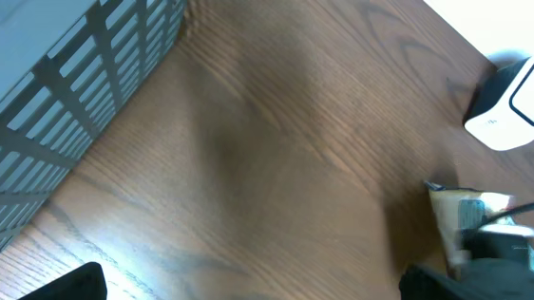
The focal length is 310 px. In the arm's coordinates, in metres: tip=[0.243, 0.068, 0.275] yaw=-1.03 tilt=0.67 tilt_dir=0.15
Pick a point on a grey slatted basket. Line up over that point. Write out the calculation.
Grey slatted basket: at (10, 159)
Where the gripper would land: (179, 234)
Gap right in the picture ≈ -0.113 m
Gap up in the picture ≈ 0.053 m
Picture right, in the arm's axes = (cos(yaw), sin(yaw)) = (cos(-1.03), sin(-1.03)) = (0.515, -0.857)
Picture up, in the arm's axes = (-sin(yaw), cos(yaw)) = (0.857, 0.515)
Move = gap right × picture right + gap up × picture up = -0.113 × (0.515, -0.857) + 0.053 × (0.857, 0.515) = (-0.013, 0.124) m
Goal = tip + move = (0.243, 0.068) + (-0.013, 0.124) = (0.230, 0.192) m
Distance to move = √((-0.013)² + 0.124²) = 0.125 m
Lined up before the move (within 0.02 m)? 0.125 ≥ 0.02, so no
